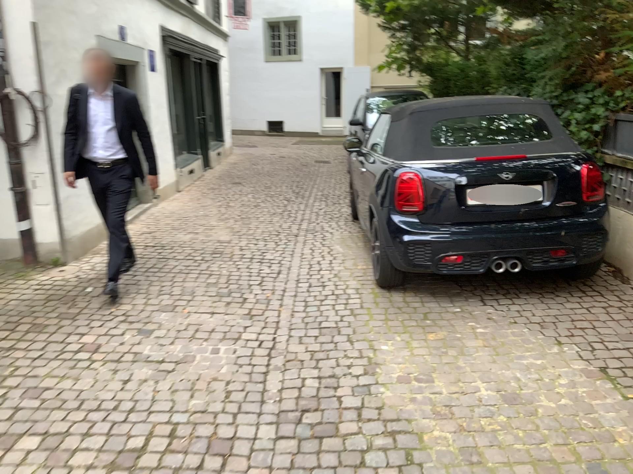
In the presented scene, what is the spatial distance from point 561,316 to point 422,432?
5.09ft

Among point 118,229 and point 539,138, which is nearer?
point 539,138

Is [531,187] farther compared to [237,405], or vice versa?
[531,187]

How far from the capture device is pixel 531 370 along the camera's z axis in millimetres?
2732

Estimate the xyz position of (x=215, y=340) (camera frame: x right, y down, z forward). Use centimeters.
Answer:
(-58, 63, 318)

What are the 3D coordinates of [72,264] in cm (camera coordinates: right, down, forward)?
(-202, 23, 443)

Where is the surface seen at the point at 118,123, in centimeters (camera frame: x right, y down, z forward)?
(-143, -85, 391)

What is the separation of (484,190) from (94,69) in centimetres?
286

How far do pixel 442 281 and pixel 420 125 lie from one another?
115 cm

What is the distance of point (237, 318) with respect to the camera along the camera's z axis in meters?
3.49

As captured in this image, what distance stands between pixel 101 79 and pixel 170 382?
2.30m

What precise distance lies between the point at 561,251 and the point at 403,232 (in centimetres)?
115

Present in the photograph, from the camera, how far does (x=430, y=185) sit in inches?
141

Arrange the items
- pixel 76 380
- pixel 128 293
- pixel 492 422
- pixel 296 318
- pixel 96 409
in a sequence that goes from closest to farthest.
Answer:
1. pixel 492 422
2. pixel 96 409
3. pixel 76 380
4. pixel 296 318
5. pixel 128 293

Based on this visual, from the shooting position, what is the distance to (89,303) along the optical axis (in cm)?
369

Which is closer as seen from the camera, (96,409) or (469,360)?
(96,409)

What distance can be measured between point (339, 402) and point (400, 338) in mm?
743

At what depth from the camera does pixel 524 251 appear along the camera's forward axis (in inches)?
144

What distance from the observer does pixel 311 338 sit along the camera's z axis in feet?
10.5

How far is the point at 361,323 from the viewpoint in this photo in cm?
336

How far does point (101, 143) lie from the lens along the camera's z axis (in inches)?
153

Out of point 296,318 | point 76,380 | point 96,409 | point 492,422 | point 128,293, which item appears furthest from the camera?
point 128,293

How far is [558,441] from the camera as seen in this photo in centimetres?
220
